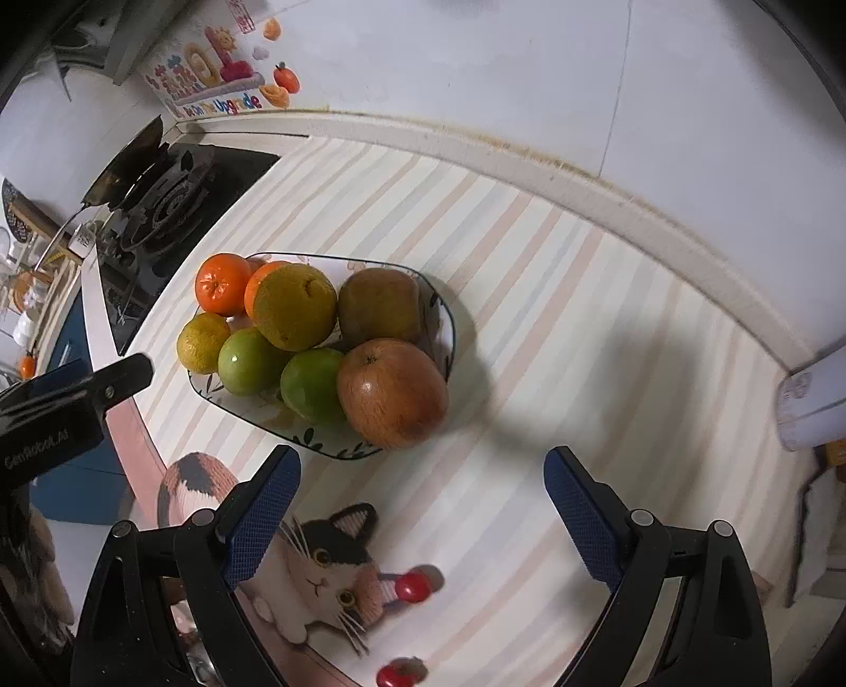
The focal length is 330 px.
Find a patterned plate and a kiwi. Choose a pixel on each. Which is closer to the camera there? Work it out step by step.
Patterned plate: at (442, 316), depth ≈ 23.4 cm
Kiwi: at (378, 305), depth ≈ 20.2 cm
Depths: 20.2 < 23.4
Closer to the camera: kiwi
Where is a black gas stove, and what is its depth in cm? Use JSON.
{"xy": [169, 200], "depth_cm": 42.2}
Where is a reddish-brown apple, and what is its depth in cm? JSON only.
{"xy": [392, 390], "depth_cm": 16.7}
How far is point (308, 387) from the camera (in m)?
0.20
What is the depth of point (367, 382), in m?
0.17
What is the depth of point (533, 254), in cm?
26.9
